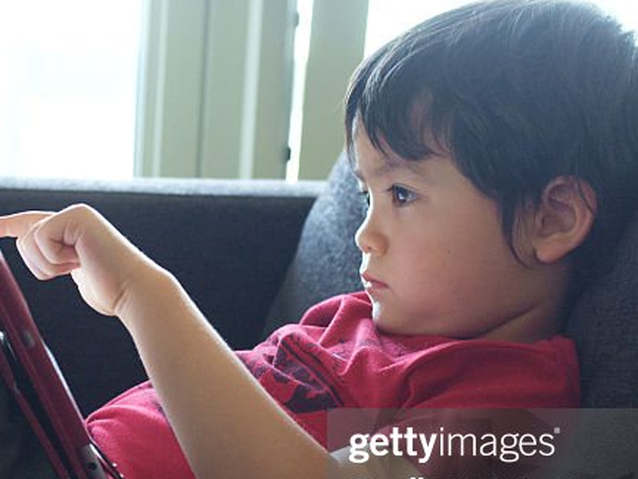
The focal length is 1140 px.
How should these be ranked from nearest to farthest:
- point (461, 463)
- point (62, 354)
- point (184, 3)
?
point (461, 463)
point (62, 354)
point (184, 3)

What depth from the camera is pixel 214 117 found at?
2.06 meters

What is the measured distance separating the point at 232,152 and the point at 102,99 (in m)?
0.25

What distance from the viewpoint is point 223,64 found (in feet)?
6.73

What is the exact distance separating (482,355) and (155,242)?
576mm

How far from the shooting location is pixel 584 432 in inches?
31.6

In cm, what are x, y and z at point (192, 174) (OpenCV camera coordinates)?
(-23, -12, 209)

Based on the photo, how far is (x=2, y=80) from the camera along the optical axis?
198 centimetres

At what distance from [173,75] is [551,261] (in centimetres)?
126

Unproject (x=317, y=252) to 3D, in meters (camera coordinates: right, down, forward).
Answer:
(0.00, 0.01, 1.26)

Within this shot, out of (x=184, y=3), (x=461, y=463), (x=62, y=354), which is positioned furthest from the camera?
(x=184, y=3)

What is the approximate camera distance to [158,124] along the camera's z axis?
205cm

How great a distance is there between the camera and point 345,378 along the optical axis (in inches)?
35.7

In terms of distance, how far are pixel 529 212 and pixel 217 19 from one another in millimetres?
1250

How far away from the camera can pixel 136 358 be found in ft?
4.34

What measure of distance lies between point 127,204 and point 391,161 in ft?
1.63

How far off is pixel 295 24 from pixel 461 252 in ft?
4.08

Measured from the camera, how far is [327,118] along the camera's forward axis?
206cm

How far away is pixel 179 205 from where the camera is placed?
1.34 m

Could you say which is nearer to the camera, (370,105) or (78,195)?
(370,105)

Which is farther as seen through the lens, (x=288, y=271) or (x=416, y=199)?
(x=288, y=271)

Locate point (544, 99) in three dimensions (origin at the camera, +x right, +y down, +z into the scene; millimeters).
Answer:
(164, -102, 878)
